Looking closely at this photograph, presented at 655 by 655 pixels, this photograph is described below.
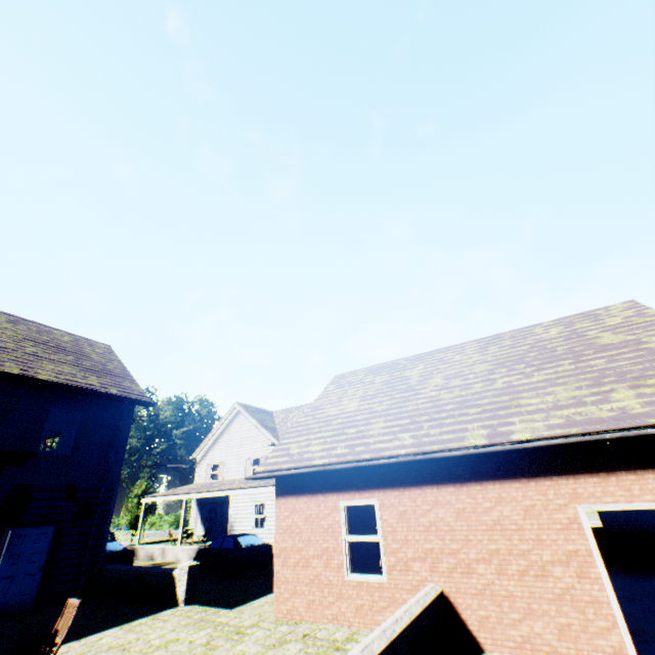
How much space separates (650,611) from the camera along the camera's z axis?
7273 mm

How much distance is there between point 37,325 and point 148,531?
6878cm

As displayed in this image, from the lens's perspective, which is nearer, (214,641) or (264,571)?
(214,641)

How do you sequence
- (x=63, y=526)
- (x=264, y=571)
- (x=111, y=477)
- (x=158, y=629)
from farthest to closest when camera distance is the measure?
(x=264, y=571) > (x=111, y=477) > (x=63, y=526) > (x=158, y=629)

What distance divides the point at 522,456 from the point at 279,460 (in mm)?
6295

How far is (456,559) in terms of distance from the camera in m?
6.59

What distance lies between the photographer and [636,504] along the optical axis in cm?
558

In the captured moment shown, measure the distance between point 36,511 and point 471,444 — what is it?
14000 millimetres

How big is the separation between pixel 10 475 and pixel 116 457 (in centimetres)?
332

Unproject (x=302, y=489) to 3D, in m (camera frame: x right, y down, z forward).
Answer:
(-0.68, 4.41, 8.90)

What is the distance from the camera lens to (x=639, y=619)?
689cm

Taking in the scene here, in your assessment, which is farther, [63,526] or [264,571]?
[264,571]

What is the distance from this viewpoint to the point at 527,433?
21.8ft

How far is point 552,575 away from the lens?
580cm

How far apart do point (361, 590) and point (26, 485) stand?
1152 cm

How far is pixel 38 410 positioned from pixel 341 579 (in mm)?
11930

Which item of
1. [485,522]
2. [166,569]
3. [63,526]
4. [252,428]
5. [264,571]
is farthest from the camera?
[252,428]

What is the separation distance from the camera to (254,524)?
2067 cm

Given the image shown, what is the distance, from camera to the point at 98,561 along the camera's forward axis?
1211 centimetres

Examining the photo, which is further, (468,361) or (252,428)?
(252,428)

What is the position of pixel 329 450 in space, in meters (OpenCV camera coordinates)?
(0.04, 3.42, 9.08)

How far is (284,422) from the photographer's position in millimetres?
31641

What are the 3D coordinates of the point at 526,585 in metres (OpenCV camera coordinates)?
(3.60, 4.67, 5.92)
